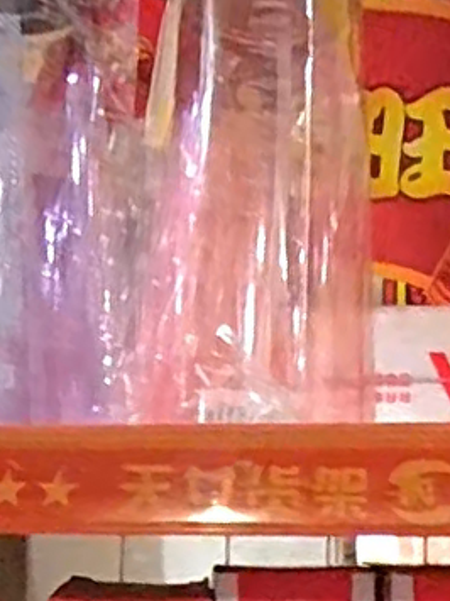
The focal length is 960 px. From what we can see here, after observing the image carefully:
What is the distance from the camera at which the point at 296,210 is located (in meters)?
0.484

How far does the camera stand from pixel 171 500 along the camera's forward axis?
32.7cm

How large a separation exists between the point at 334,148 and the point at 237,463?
21.9 centimetres

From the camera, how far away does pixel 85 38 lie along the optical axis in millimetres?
482

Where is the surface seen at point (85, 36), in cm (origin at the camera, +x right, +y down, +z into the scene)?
(-6.8, -12.8, 48.0)

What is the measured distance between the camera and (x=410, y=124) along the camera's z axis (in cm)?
67.8

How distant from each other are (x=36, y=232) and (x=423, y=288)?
0.313 meters

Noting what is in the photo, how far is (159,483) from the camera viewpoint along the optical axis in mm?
327

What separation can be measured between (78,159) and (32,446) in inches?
8.07

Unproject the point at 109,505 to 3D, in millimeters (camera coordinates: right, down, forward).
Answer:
(-40, 70, 325)

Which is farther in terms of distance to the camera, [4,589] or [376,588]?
[4,589]

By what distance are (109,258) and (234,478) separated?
21.3 cm

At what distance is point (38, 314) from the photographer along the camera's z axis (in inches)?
18.26

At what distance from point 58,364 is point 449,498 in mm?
229

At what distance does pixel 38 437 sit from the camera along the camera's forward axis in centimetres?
33.6

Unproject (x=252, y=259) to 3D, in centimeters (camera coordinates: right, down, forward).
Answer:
(1.4, -2.0, 48.5)

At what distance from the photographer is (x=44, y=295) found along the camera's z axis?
46.9cm

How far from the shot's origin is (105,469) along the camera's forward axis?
1.076 feet

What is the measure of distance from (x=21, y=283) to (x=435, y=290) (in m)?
0.333
